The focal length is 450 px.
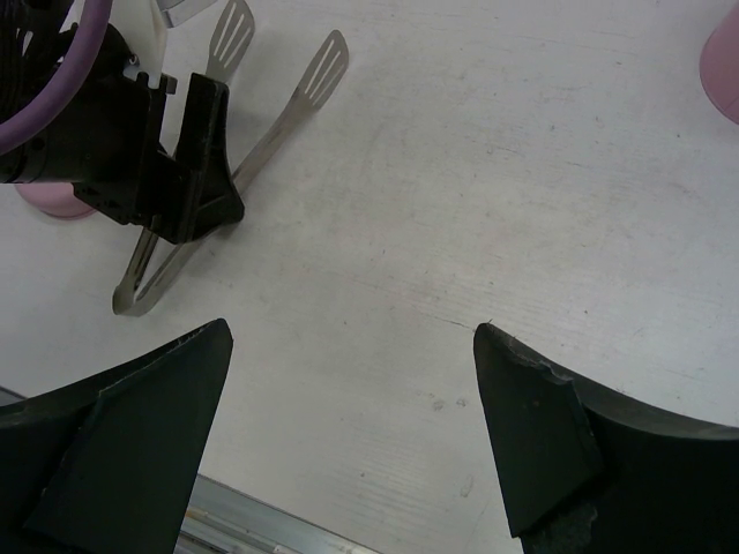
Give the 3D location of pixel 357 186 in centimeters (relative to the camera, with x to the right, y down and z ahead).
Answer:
(-1.0, -7.5, 34.7)

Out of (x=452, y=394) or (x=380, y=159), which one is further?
(x=380, y=159)

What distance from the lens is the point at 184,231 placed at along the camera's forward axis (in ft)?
0.913

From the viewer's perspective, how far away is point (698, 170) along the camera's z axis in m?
0.301

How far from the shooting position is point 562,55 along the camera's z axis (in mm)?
337

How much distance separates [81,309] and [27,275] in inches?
2.72

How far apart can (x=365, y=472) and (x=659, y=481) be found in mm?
267

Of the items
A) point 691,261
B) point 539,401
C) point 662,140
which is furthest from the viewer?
point 662,140

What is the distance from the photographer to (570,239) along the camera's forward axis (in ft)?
1.009

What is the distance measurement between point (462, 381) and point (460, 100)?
0.691ft

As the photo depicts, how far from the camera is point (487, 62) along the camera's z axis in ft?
1.143

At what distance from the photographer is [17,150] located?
20.2 centimetres

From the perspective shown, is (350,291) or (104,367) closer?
(350,291)

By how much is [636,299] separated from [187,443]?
0.283 metres

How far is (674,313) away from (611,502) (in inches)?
10.56

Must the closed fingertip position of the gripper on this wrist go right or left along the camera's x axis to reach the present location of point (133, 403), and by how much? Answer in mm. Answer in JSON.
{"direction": "left", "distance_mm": 41}

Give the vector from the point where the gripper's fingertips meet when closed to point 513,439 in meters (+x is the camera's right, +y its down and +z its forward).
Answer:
(0.042, 0.022, -0.037)

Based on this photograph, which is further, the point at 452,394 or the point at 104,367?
the point at 104,367

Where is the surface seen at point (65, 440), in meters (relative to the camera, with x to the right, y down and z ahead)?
(-0.048, 0.025, 0.070)

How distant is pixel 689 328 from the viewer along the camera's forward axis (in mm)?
281

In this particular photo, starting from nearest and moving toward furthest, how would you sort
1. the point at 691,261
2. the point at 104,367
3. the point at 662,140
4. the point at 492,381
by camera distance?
the point at 492,381 → the point at 691,261 → the point at 662,140 → the point at 104,367

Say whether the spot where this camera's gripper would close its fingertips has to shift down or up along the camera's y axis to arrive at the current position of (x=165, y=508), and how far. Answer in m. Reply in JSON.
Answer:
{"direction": "down", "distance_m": 0.036}

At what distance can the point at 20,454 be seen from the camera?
6.1 cm

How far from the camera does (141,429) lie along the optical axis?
9.4 cm

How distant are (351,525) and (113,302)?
0.254m

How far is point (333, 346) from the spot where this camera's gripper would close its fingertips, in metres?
0.178

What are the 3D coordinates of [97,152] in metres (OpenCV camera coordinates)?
(-0.144, -0.069, 0.237)
